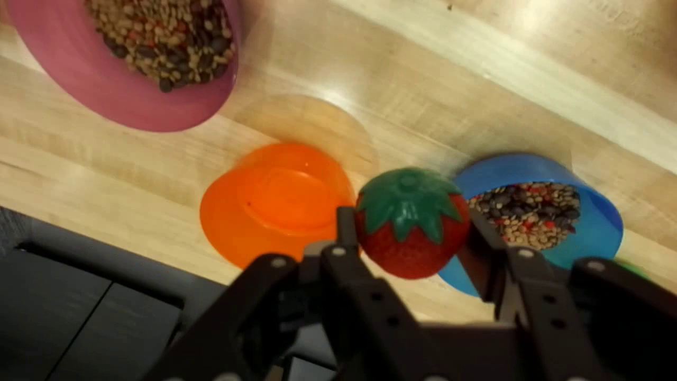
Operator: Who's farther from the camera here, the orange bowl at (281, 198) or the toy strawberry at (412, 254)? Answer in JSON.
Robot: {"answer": "orange bowl"}
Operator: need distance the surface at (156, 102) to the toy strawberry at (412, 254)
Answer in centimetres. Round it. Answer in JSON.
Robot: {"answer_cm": 20}
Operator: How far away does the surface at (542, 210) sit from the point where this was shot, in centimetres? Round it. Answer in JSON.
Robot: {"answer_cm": 28}
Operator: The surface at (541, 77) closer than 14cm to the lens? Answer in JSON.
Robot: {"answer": false}
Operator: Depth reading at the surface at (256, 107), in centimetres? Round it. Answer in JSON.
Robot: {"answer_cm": 27}
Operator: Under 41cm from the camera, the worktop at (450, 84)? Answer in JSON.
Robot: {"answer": true}
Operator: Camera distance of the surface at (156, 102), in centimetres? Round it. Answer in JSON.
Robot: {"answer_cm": 25}
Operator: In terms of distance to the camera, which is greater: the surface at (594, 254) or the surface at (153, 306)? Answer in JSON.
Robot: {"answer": "surface at (153, 306)"}
